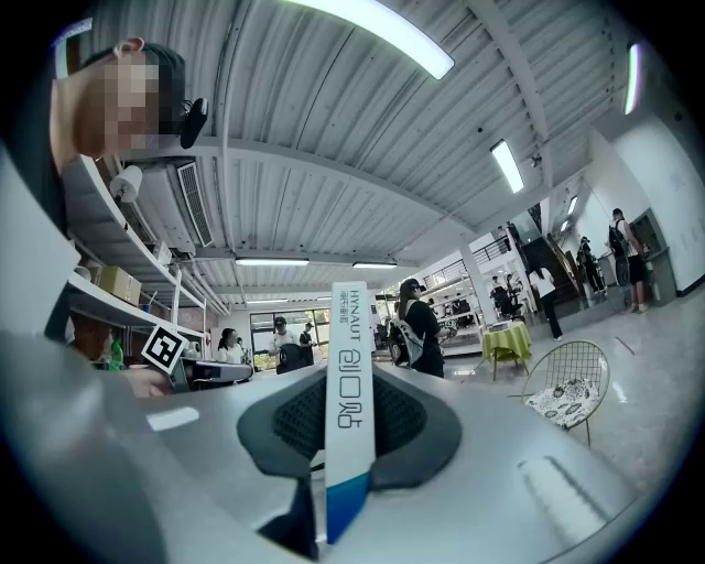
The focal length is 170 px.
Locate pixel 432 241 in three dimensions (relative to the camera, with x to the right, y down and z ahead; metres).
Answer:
(1.916, -0.956, 3.720)

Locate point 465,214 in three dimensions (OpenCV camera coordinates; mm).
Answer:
(2263, -1352, 2834)

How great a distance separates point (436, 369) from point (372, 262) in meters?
2.53

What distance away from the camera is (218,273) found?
10.343ft

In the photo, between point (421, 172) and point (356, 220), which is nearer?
point (421, 172)

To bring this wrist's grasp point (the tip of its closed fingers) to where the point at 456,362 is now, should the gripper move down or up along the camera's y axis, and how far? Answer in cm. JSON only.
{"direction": "down", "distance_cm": 173.2}

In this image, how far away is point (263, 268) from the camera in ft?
11.12

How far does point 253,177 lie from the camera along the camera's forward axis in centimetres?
148.2

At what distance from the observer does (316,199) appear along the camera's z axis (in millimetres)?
2017

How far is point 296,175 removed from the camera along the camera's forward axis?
1.61 meters

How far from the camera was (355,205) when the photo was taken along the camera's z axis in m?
2.26

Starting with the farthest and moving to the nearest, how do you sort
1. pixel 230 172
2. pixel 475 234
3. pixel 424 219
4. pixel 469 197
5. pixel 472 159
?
pixel 475 234
pixel 424 219
pixel 469 197
pixel 472 159
pixel 230 172

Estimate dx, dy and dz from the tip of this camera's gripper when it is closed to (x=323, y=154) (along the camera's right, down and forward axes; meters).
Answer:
(-0.294, -1.354, 1.344)

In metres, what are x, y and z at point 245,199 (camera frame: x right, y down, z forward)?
(-1.325, -1.006, 1.720)

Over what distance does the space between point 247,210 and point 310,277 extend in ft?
8.61

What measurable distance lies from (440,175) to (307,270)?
3.31 meters

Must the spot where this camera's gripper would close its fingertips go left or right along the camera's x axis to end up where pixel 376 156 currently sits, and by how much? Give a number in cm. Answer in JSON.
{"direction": "right", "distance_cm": 26.5}

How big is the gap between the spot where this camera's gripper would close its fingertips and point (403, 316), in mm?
1461

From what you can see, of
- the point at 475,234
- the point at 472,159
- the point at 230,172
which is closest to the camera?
the point at 230,172

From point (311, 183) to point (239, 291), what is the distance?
3684 millimetres

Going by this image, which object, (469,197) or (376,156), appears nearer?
(376,156)

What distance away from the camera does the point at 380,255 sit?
3.98 meters

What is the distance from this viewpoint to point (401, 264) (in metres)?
4.35

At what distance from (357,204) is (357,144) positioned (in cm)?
88.7

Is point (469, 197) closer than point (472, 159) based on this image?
No

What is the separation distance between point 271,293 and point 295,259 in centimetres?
225.7

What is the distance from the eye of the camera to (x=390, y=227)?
2955 millimetres
